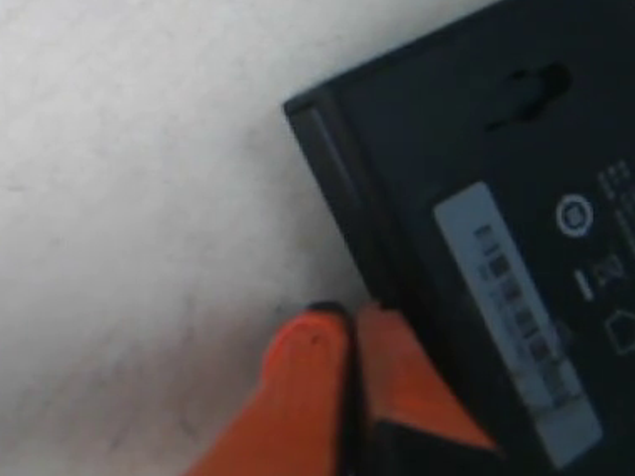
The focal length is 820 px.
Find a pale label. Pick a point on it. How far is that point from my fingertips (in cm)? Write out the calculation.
Where the fingertips would meet: pixel (357, 364), depth ≈ 12.0 cm
Pale label: pixel (517, 306), depth ≈ 10.8 cm
Ahead = object depth - fingertip depth = 10.8 - 12.0 = -1.2 cm
Right of the fingertips ≈ 2.1 cm
Down from the fingertips ≈ -1.1 cm
Total distance = √(ahead² + right² + down²) = √((-1.2)² + 2.1² + (-1.1)²) = 2.7 cm
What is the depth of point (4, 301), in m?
0.11
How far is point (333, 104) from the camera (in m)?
0.10
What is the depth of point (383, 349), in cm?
10.1
